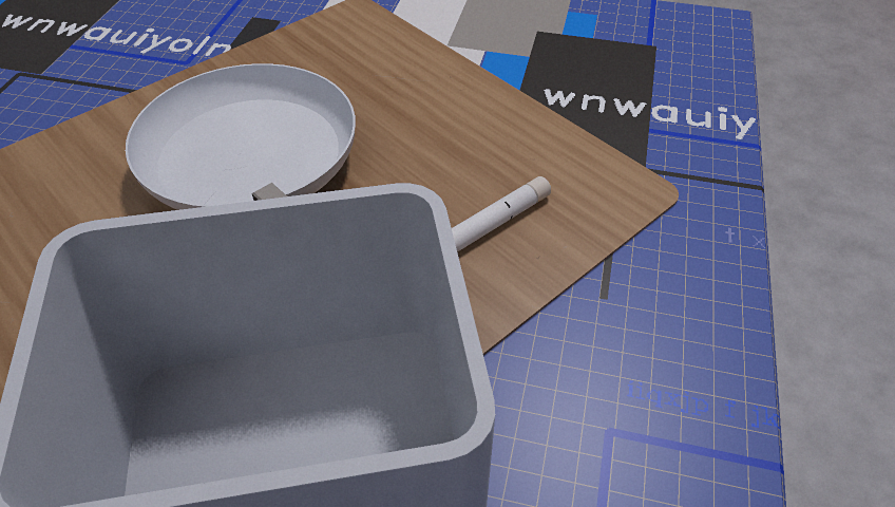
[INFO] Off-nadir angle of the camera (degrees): 42
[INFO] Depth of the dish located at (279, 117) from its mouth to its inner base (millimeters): 16
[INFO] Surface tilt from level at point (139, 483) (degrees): 0
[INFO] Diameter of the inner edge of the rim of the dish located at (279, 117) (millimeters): 108
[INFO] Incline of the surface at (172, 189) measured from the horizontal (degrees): 2
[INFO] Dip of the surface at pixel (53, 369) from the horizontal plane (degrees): 90
